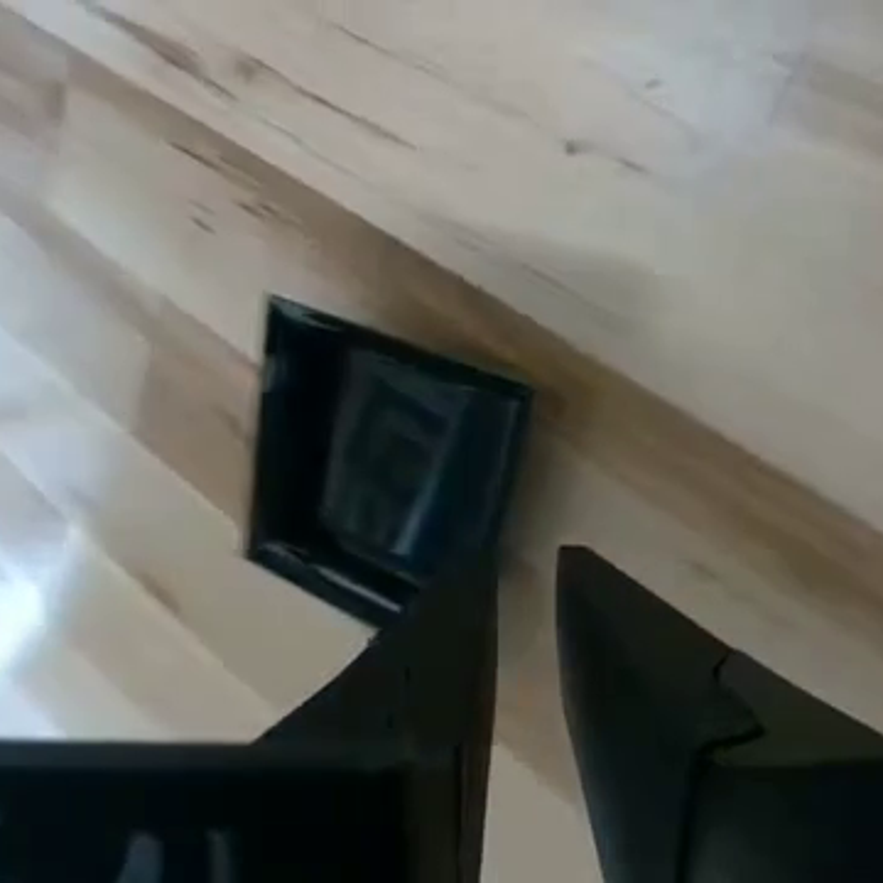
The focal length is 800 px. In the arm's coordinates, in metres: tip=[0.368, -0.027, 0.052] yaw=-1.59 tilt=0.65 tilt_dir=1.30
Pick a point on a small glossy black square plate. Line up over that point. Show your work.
Small glossy black square plate: at (391, 425)
Spot straight below the gripper: (667, 511)
Gap right in the picture ~ -0.055 m
Gap up in the picture ~ 0.012 m
Picture right, in the arm's axes = (cos(yaw), sin(yaw)) = (cos(-1.59), sin(-1.59)) = (-0.019, -1.000)
Picture up, in the arm's axes = (-sin(yaw), cos(yaw)) = (1.000, -0.019)
Move = gap right * picture right + gap up * picture up = -0.055 * (-0.019, -1.000) + 0.012 * (1.000, -0.019) = (0.013, 0.055) m
New position = tip + move = (0.368, -0.027) + (0.013, 0.055) = (0.381, 0.028) m
Distance to move = sqrt(0.013**2 + 0.055**2) = 0.057 m
Lined up before moving (within 0.02 m)? 0.057 >= 0.02, so no
